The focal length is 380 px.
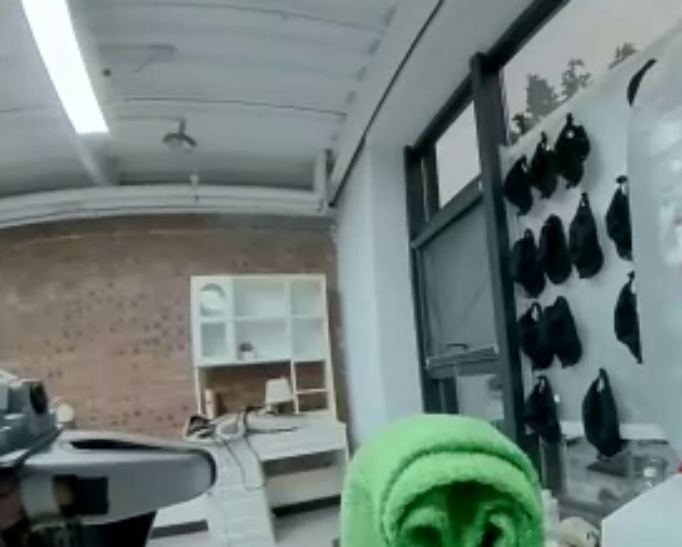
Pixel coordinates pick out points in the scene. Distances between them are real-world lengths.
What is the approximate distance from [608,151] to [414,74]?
1.294 meters

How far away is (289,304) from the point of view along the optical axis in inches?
122.95

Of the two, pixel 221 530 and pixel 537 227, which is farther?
pixel 221 530

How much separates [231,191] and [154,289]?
96.2 centimetres

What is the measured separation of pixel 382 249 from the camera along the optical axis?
8.056ft

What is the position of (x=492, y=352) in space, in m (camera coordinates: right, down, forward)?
(0.639, 0.329, 1.515)

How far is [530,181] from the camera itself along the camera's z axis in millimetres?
1396

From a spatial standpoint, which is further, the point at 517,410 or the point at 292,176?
the point at 292,176

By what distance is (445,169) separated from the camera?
231.9 cm

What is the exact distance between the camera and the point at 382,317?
231.6 centimetres

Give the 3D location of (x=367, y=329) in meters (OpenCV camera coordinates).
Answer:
(0.161, 0.360, 2.493)

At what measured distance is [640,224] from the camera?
342 mm

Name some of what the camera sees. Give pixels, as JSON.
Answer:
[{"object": "cloth", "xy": [457, 528]}]

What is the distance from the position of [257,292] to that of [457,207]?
179.8 cm

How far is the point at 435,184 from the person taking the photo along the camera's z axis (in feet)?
8.002

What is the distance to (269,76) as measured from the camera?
2.464m

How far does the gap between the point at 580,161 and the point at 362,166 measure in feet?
6.009

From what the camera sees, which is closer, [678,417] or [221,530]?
[678,417]
